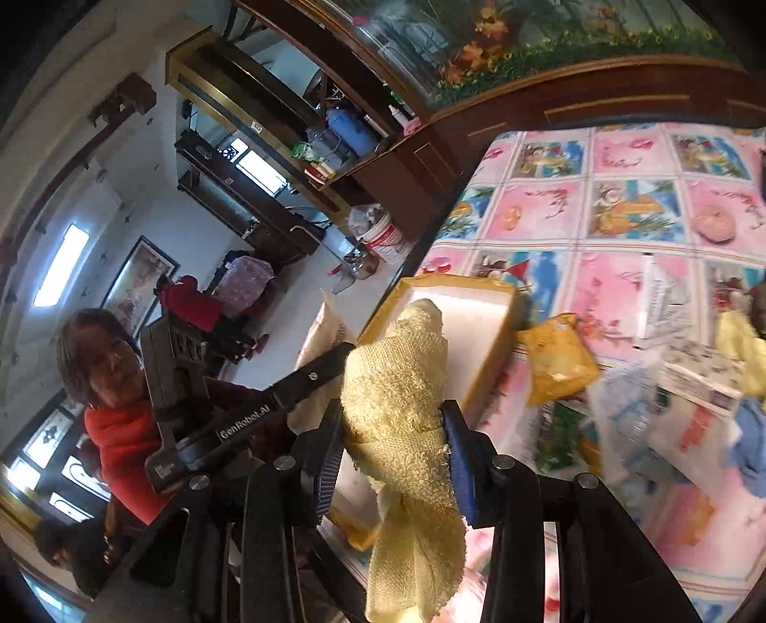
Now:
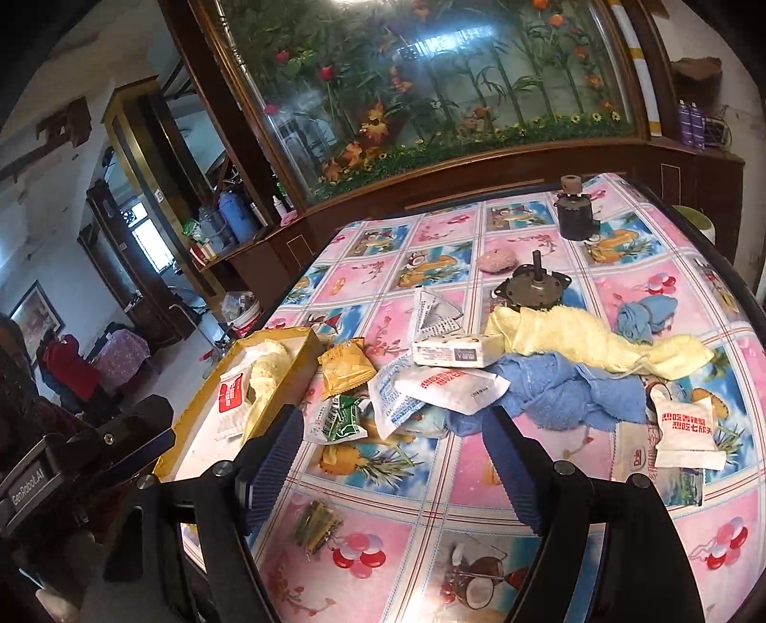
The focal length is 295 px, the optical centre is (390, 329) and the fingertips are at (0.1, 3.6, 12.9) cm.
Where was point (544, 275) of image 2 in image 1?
out of view
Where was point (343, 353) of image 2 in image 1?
[557, 340]
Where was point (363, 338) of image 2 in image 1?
[573, 312]
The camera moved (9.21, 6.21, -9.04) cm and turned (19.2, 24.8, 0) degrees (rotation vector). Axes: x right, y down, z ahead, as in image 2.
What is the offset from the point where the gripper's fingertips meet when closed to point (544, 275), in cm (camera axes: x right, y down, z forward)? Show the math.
Match in image 1: out of view, so can't triangulate
Depth ~ 26.0 cm
Right of the camera ~ 15.1 cm
Down from the camera ~ -5.4 cm
Offset = (right, down, depth) - fingertips = (15.1, -5.4, 26.0) - (0.1, 3.6, 12.9) = (15.0, -9.0, 13.1) cm
Is that point where the fingertips would close? no
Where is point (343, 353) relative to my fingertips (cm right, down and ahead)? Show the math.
Match in image 1: (557, 340)
Lens distortion: significant, but it mostly cancels in the depth
With the camera's turn undone = (557, 340) rotated by (-19.2, -24.8, 0) degrees = (419, 437)
Disparity in y = 437 - 353 = 84 px
Pixels from centre = 437 - 329 = 108 px
Depth = (focal length * move down - pixels from centre * move ahead) / disparity = (295 * 6.21 - 108 * (-9.04)) / 84 = (1831.95 - (-976.32)) / 84 = 2808.27 / 84 = 33.4 cm
Right of the camera = (x - centre x) * depth / focal length = (343 - 390) * 33.4 / 295 = -5.3 cm
Down from the camera = (y - centre y) * depth / focal length = (353 - 329) * 33.4 / 295 = 2.7 cm
Offset = (right, down, depth) - fingertips = (-5.3, 2.7, 33.4) - (0.1, 3.6, 12.9) = (-5.4, -0.9, 20.5) cm
Is that point where the fingertips would close? no
